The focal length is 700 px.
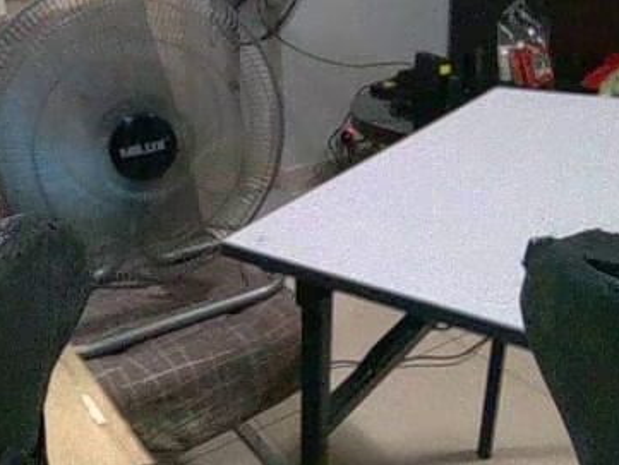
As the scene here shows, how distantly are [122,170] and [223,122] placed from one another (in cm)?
16.2

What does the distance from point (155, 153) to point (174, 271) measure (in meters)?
0.224

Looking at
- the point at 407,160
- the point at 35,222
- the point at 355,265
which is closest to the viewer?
the point at 35,222

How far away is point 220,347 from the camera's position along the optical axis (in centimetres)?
95.0

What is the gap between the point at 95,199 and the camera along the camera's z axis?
0.900 metres

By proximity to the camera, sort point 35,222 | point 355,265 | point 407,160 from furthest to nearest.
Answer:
point 407,160 > point 355,265 > point 35,222

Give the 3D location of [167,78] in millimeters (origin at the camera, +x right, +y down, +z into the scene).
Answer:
(-190, -205, 905)

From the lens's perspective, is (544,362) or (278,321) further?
(278,321)

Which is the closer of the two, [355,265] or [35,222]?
[35,222]

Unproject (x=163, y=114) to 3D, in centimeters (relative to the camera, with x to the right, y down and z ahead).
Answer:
(-19.4, -15.6, 90.4)

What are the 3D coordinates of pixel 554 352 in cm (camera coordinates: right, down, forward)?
(3.3, 1.6, 9.8)

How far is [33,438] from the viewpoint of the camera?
83 mm

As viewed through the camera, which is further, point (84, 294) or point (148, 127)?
point (148, 127)

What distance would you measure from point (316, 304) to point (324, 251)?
0.082 metres

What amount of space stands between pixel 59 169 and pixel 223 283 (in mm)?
311

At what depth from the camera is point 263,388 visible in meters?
0.984

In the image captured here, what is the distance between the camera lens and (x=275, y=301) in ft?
3.403

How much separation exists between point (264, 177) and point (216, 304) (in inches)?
7.83

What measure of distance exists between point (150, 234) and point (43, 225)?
0.903 meters

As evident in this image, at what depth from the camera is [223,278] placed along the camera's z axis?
3.517ft

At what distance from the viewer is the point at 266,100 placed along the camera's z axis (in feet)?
3.288

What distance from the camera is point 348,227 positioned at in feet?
2.180

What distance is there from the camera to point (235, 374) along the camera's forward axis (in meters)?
0.950
